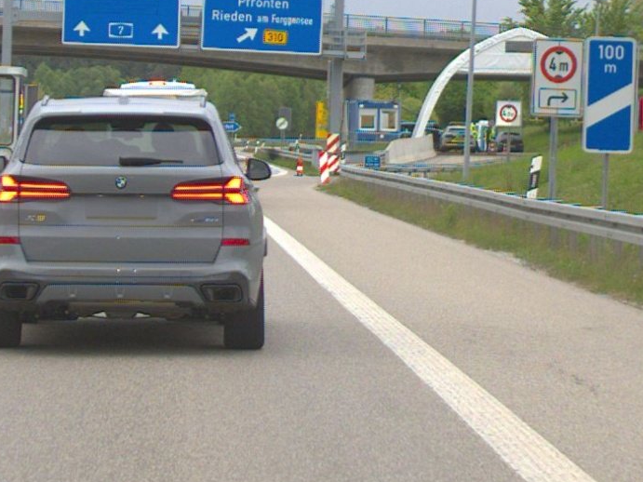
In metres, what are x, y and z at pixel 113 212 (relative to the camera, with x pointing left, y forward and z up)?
(1.35, 20.78, 0.18)

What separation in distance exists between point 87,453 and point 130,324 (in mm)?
6032

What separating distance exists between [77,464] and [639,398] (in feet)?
16.5

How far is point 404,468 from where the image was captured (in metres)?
14.7

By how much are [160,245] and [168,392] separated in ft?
7.33

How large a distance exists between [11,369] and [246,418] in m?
3.71

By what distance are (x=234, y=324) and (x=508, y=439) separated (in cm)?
577

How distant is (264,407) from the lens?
17.8 meters

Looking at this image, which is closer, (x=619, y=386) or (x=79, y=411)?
(x=79, y=411)

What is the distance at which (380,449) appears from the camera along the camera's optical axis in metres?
15.5

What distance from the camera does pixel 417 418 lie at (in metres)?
17.2

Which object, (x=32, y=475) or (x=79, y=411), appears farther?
(x=79, y=411)

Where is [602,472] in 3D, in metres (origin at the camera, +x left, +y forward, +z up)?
(-1.28, 14.65, -1.05)

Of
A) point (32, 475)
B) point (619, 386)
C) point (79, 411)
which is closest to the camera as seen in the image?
point (32, 475)

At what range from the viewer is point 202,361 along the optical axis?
21136mm

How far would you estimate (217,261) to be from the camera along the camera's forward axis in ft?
68.3

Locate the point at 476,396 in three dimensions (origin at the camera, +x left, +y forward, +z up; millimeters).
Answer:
(-903, 18601, -898)

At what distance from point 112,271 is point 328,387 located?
2214 millimetres

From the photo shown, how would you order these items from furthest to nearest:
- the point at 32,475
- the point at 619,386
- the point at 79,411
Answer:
the point at 619,386 → the point at 79,411 → the point at 32,475

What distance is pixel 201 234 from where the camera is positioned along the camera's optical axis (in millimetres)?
20778

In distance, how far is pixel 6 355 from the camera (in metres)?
21.3

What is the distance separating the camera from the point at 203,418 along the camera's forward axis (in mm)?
17079
